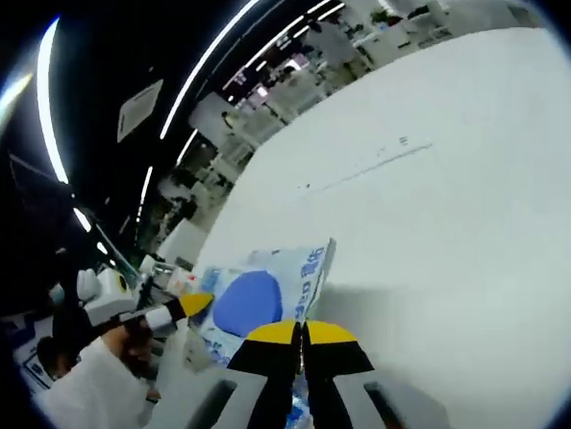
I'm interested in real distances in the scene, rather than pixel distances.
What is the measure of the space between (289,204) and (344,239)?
183 mm

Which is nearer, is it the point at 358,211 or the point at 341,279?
the point at 341,279

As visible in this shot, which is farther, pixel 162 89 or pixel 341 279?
pixel 162 89

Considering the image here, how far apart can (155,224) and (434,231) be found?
570.3 cm

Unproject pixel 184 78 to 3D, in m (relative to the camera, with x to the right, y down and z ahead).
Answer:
(-2.035, -2.700, 2.988)

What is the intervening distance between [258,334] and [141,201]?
571.5 cm

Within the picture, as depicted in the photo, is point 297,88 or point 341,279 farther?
point 297,88

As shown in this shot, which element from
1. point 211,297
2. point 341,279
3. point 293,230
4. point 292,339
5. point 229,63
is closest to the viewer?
point 292,339

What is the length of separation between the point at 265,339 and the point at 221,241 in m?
0.539

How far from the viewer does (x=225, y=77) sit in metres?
4.114

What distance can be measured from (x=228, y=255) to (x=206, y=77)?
5.199m

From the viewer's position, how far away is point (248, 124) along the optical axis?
2.884 m

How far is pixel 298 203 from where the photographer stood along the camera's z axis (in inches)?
15.32

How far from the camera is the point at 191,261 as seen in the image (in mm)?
1686

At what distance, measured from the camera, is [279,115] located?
9.033 ft

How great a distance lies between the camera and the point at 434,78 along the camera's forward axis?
29.2 cm

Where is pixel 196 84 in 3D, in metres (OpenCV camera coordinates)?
(-2.139, -3.095, 3.762)

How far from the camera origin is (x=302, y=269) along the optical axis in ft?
0.448

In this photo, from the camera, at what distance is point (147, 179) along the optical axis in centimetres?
430.2

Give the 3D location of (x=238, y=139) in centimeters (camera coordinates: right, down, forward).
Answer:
(-89.3, -141.7, 361.7)

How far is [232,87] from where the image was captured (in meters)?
2.937

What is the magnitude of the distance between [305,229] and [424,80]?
1.495ft

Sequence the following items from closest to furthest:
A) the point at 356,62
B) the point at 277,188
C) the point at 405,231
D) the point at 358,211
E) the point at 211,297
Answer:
1. the point at 405,231
2. the point at 211,297
3. the point at 358,211
4. the point at 277,188
5. the point at 356,62
